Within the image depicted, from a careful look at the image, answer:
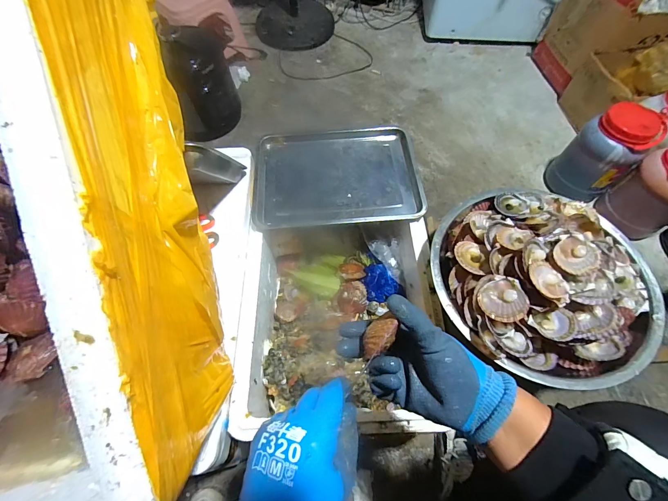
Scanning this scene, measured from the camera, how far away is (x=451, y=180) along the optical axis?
112.3cm

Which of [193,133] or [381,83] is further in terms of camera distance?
[381,83]

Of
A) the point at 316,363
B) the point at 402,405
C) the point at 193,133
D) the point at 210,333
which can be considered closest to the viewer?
the point at 402,405

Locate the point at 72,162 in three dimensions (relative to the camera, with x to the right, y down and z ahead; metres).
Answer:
(-0.204, -0.069, 0.252)

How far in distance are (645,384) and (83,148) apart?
1.20 meters

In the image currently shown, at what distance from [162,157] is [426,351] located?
0.36 m

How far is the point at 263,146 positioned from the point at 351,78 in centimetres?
80.2

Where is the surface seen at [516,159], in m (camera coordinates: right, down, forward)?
(0.665, -0.333, 1.175)

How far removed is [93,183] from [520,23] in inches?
71.78

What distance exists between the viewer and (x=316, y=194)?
774 millimetres

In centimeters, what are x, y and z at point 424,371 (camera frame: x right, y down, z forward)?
(9.1, 12.1, 32.3)

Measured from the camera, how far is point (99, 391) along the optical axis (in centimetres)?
26.8

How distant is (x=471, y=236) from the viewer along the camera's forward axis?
596 mm

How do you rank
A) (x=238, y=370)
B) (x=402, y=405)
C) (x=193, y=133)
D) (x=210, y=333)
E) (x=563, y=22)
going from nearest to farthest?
(x=402, y=405) < (x=210, y=333) < (x=238, y=370) < (x=193, y=133) < (x=563, y=22)

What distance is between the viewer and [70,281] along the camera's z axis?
0.25 metres

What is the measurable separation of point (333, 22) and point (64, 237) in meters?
1.78

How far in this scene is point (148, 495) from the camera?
28.9 cm

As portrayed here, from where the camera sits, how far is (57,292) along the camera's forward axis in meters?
0.25

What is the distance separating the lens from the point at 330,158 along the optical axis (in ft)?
2.67

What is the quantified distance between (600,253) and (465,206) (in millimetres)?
229

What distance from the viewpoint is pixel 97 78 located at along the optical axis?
297mm

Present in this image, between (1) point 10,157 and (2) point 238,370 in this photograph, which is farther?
(2) point 238,370

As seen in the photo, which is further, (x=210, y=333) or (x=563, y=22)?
(x=563, y=22)
